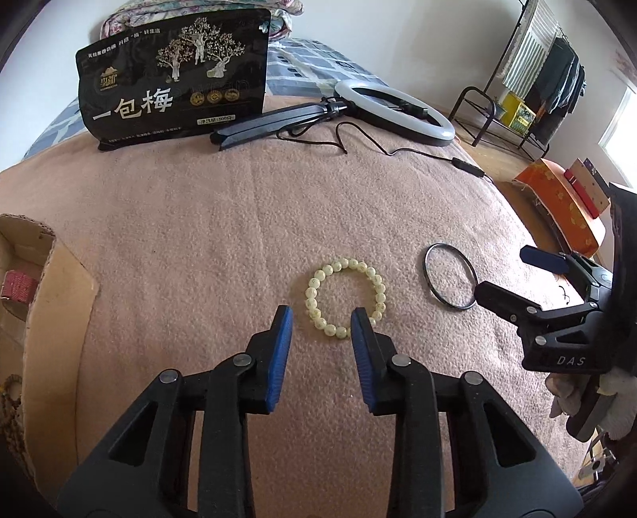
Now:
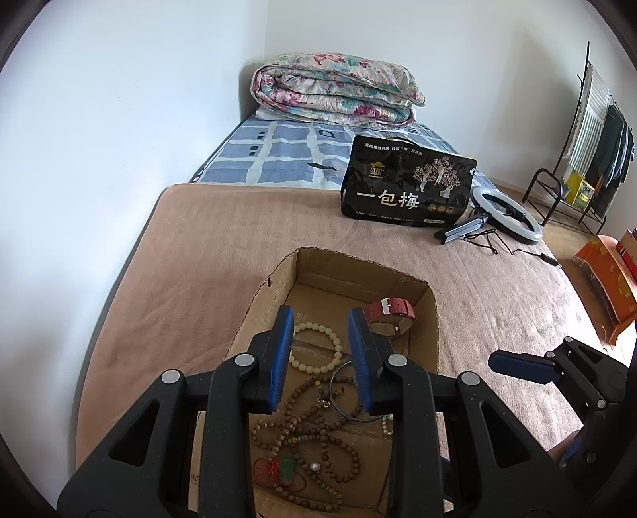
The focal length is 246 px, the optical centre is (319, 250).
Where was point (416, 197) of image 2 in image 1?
[167, 92]
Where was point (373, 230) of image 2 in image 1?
[122, 157]
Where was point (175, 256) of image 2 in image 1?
out of view
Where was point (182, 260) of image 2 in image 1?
out of view
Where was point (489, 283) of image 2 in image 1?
[304, 203]
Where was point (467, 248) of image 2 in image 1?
[277, 149]
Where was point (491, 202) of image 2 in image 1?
[370, 97]
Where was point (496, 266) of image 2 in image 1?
[339, 172]
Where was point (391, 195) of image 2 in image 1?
[130, 103]
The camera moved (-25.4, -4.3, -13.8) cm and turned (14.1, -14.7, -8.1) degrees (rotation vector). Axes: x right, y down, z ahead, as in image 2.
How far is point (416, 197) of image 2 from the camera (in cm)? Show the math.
Match in image 1: (167, 92)
Lens distortion: too large to triangulate
Estimated depth ≈ 39.7 cm
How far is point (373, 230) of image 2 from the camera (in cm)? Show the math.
Match in image 1: (122, 157)
Lens distortion: too large to triangulate
Estimated depth ≈ 41.9 cm
